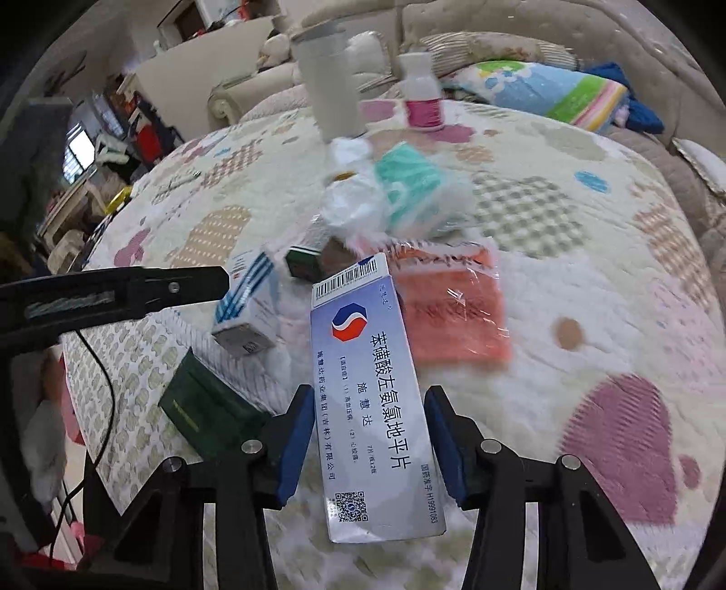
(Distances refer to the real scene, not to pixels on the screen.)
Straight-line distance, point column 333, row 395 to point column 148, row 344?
around 20.4 centimetres
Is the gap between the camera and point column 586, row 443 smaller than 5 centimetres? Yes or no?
no
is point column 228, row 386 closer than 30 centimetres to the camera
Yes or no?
yes
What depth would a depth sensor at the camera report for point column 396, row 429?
around 9.3 centimetres
